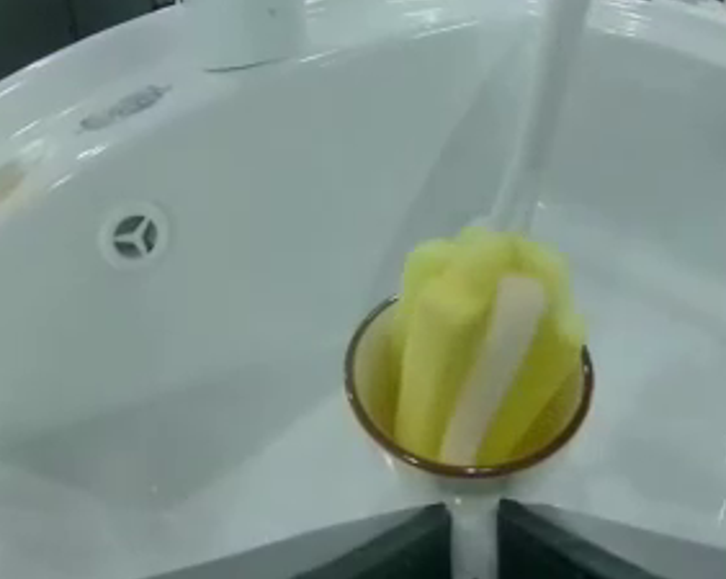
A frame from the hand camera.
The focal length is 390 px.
The camera depth at point (x=665, y=513) is 132 mm.
In the real scene, point (x=438, y=137) and point (x=222, y=29) are separated by 134 mm, point to point.
In this image, the depth of point (x=222, y=29) is roughly 157 mm.
